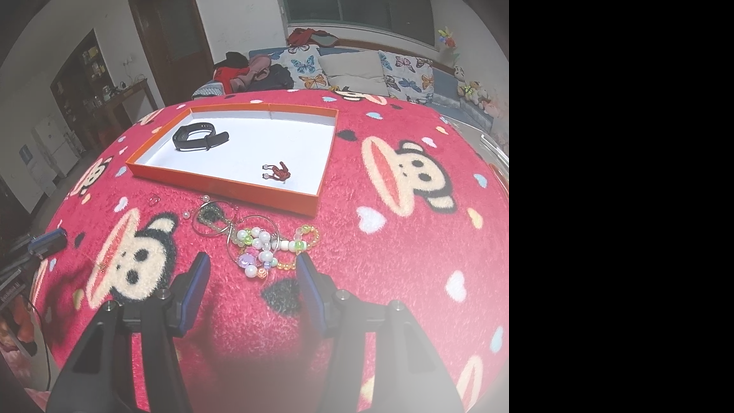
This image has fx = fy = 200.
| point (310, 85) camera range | 130.7 cm |
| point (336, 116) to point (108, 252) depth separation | 6.1 cm |
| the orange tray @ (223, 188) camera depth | 20.0 cm |
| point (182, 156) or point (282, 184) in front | point (282, 184) |
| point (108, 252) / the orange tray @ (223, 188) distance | 17.1 cm |
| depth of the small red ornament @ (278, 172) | 21.7 cm |
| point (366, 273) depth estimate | 13.4 cm |
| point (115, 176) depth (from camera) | 31.7 cm |
